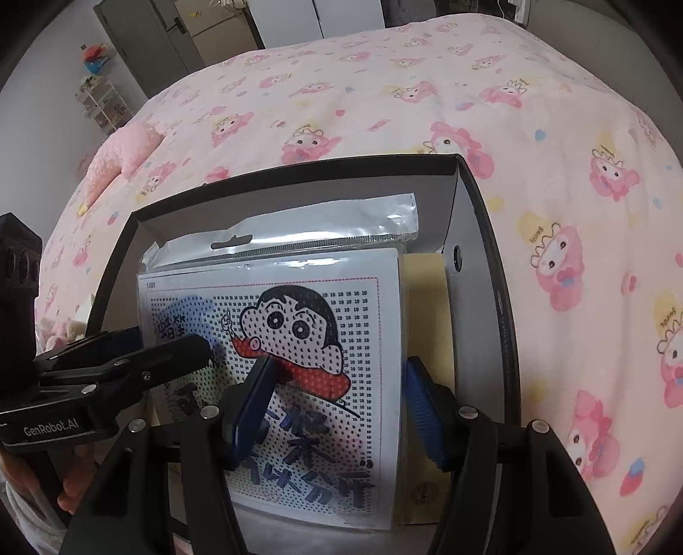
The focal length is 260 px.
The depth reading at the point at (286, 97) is 38.6 cm.
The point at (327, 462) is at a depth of 11.3 cm.
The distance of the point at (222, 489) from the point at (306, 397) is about 7.1 cm.
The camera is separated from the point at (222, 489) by 4.5 cm.
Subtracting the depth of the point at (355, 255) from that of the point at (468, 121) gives 11.9 cm.
